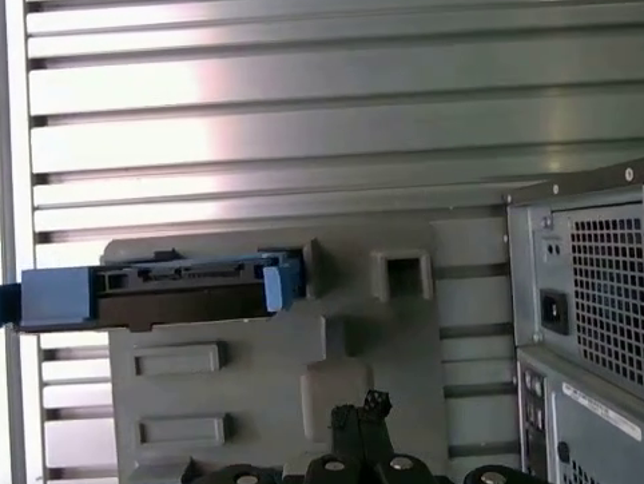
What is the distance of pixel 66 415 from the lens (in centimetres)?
36.1

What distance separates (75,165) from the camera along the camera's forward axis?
0.358 metres

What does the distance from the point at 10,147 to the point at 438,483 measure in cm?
36.5

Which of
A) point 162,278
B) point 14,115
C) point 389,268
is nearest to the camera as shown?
point 162,278

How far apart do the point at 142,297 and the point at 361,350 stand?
182mm

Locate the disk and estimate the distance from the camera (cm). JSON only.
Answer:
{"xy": [152, 289], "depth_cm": 20.3}

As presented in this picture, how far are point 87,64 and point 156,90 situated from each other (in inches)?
2.05

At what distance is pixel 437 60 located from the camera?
35.3 cm

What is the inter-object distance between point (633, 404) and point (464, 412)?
0.146 m

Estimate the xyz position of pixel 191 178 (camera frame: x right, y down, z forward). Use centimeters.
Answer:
(-8.8, -4.3, 35.6)

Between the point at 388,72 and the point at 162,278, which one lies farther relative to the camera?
the point at 388,72

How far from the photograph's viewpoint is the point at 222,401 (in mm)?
349

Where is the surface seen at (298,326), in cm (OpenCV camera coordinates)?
(-1.5, 5.5, 34.9)

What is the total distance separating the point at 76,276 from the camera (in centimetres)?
19.9

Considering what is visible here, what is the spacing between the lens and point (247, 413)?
0.350 metres

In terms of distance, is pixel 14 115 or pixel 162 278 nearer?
pixel 162 278

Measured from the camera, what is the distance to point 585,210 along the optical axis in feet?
0.879

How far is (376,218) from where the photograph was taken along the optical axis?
35.5 cm
